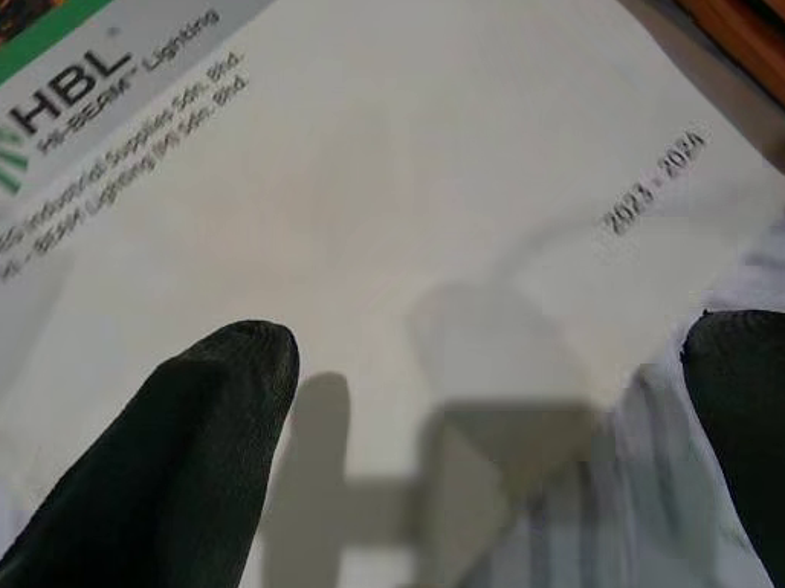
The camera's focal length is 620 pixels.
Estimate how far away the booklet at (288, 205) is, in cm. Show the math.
True size ≈ 16.4 cm
Endpoints: (88, 33), (574, 452)
Apparent size = √((574 - 88)² + (452 - 33)²) = 642 px
Distance = focal length × true size / apparent size = 620 × 16.4 / 642 = 15.8 cm
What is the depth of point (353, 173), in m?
0.154
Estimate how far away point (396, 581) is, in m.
0.134
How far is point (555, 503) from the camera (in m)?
0.140
